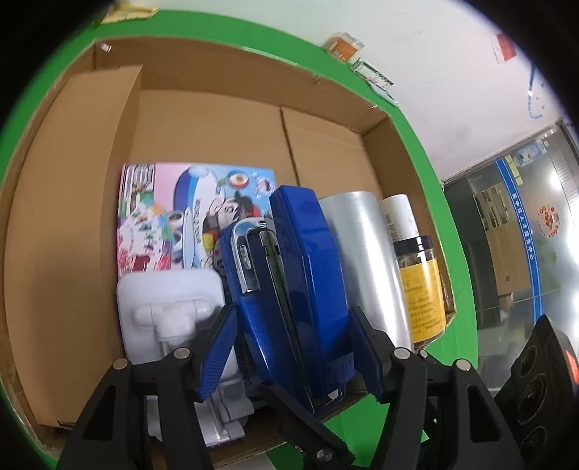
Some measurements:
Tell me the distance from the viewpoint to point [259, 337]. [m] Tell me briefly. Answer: 0.108 m.
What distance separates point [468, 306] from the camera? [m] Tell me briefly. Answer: The camera is 0.457 m from point [468, 306].
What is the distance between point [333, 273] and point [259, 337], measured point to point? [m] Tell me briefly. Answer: Roughly 0.050 m.
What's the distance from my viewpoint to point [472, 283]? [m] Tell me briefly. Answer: 1.670 m or so.
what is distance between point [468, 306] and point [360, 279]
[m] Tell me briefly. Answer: Best guess: 0.568 m.
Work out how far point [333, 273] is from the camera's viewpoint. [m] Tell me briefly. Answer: I'd estimate 0.105 m.
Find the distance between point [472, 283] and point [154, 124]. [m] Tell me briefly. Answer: Best guess: 2.532 m.
